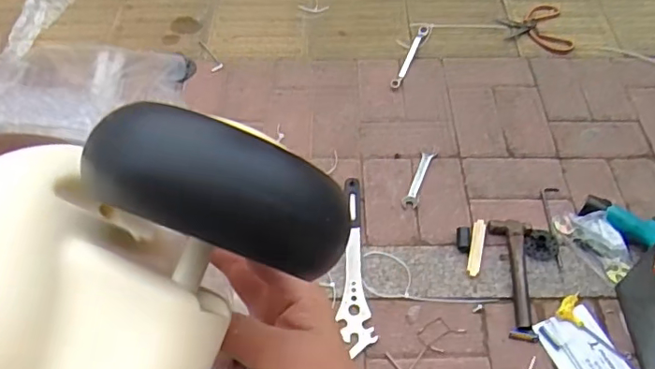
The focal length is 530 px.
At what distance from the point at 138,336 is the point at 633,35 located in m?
1.253

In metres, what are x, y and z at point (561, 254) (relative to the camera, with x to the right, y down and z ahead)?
(0.403, 0.120, 0.919)

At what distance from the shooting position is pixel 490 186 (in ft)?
3.238

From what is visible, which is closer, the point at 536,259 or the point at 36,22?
the point at 536,259

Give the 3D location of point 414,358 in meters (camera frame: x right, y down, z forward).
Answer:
(0.137, 0.273, 0.839)

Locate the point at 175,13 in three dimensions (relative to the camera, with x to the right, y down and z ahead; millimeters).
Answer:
(-355, -399, 1249)

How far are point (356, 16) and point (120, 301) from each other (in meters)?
1.124

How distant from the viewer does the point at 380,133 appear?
1060 mm

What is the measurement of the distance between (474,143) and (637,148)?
0.307m

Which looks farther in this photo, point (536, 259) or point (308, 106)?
point (308, 106)

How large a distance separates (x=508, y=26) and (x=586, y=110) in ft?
0.848

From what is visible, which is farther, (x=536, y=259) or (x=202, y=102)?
(x=202, y=102)

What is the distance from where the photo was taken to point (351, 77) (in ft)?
3.730

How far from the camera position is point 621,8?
1.190 m

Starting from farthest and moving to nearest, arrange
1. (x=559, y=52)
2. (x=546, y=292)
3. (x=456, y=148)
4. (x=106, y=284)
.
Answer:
(x=559, y=52)
(x=456, y=148)
(x=546, y=292)
(x=106, y=284)

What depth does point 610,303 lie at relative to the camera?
0.870 m

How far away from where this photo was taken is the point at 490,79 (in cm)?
111.0

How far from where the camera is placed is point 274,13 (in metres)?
1.248

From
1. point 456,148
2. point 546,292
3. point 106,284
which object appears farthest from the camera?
point 456,148

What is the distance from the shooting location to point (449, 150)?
1.040 m

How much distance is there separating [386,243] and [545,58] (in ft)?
1.811

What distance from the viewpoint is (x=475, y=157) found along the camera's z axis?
3.374 ft

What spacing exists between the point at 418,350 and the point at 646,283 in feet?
1.151
